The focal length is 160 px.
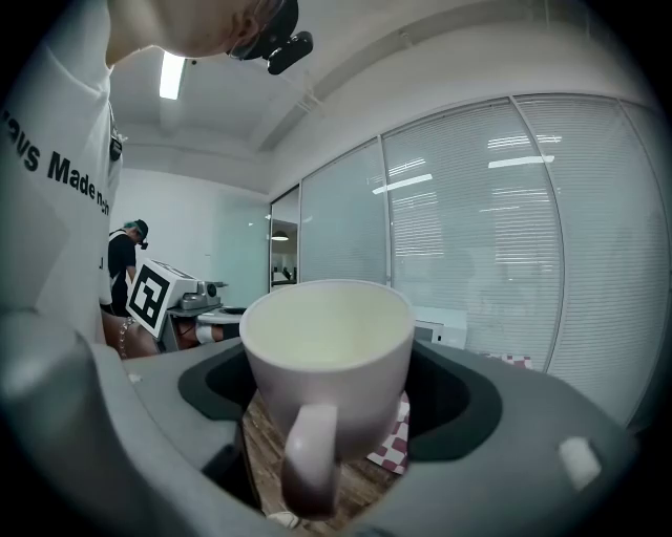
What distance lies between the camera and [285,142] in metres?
2.350

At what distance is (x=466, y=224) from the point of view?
0.783 meters

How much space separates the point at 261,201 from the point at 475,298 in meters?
3.089

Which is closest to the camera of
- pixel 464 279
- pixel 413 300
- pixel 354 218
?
pixel 464 279

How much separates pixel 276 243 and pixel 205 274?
4.037ft

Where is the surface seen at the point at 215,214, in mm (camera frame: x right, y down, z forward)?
(-1860, -798, 2062)

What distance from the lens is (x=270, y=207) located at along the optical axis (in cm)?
265.1

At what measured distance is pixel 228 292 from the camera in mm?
2209

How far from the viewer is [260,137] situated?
7.075 feet

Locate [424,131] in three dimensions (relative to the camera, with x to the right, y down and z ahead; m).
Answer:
(0.686, -1.034, 0.906)

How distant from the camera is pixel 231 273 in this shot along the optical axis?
7.395 ft

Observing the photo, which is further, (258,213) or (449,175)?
(258,213)

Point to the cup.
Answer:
(324, 335)

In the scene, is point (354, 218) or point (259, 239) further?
point (259, 239)

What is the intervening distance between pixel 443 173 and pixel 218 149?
328.5cm

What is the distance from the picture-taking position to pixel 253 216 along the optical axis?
2476 millimetres

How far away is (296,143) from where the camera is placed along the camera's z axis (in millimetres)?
2083

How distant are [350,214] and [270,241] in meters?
1.800
